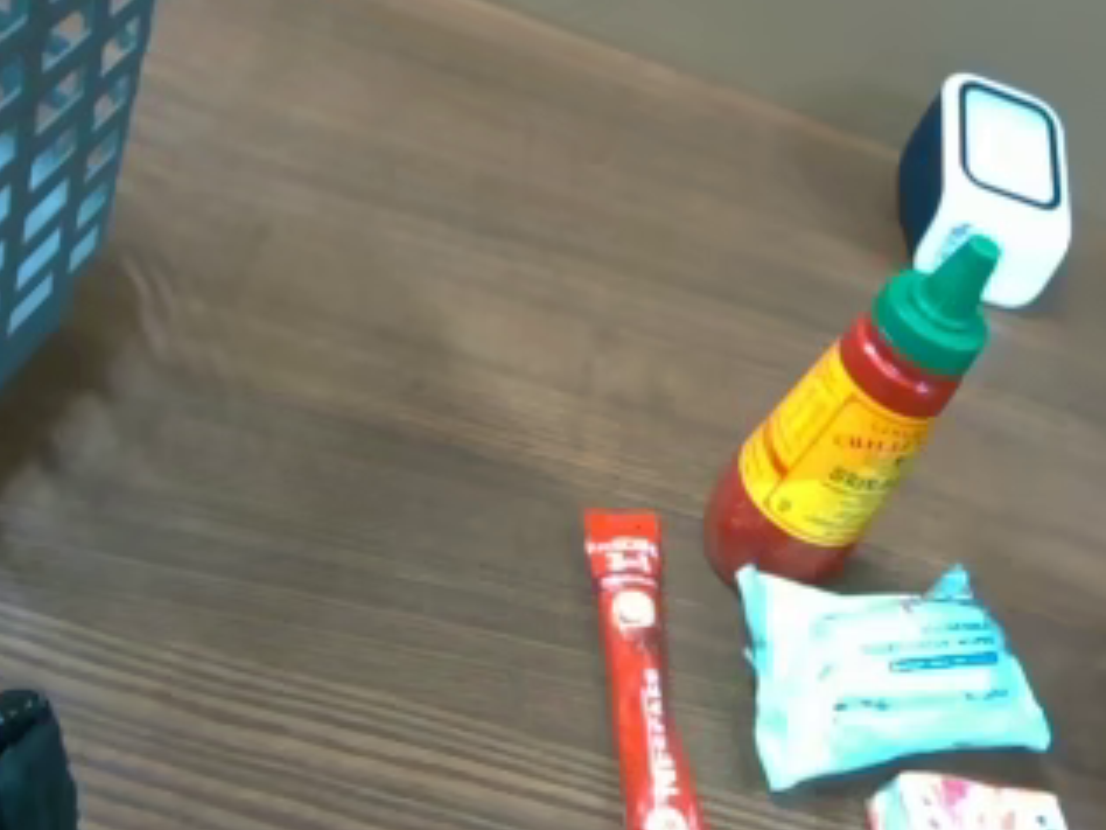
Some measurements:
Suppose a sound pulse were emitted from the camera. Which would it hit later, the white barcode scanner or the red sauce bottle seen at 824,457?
The white barcode scanner
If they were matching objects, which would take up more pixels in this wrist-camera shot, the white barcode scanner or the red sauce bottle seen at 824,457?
The red sauce bottle
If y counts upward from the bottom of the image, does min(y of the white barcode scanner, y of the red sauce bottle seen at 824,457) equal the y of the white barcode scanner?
No
